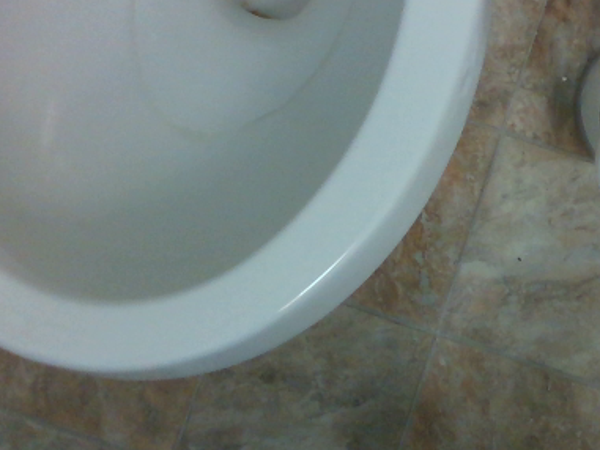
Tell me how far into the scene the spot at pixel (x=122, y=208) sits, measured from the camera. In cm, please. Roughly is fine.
65 centimeters.
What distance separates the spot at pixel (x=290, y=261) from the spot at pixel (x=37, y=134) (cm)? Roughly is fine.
24 centimeters.
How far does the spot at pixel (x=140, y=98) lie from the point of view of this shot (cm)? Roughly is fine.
71 centimeters.
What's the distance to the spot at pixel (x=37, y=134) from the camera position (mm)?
659 millimeters.
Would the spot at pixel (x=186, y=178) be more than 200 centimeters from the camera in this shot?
No.
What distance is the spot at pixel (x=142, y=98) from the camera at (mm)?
714 millimeters.
